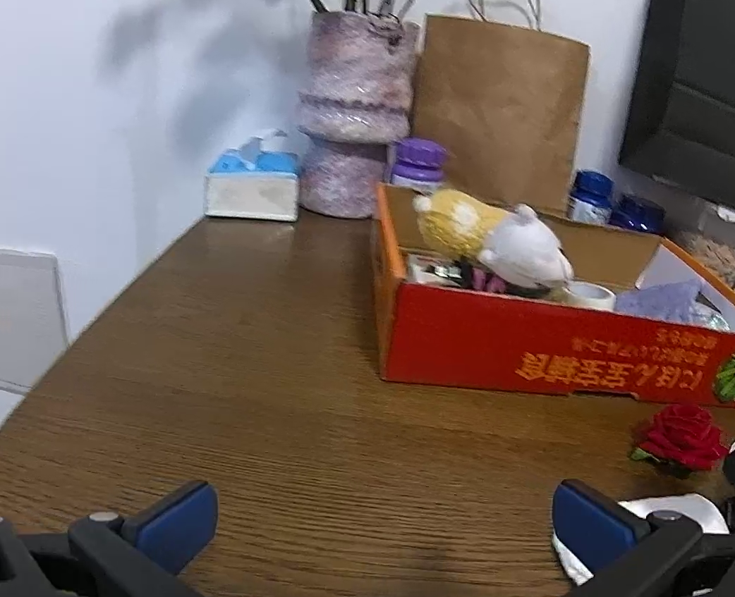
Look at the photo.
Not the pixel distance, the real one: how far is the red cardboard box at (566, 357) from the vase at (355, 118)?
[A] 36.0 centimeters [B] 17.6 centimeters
A
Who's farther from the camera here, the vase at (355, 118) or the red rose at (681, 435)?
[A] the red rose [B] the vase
B
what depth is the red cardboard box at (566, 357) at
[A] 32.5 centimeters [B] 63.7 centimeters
A
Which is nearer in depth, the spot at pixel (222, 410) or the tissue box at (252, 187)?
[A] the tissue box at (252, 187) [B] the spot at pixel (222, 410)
B
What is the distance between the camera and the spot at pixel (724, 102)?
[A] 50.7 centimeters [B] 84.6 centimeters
A
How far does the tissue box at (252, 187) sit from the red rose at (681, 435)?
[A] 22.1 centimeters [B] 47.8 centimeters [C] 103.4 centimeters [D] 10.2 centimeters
B
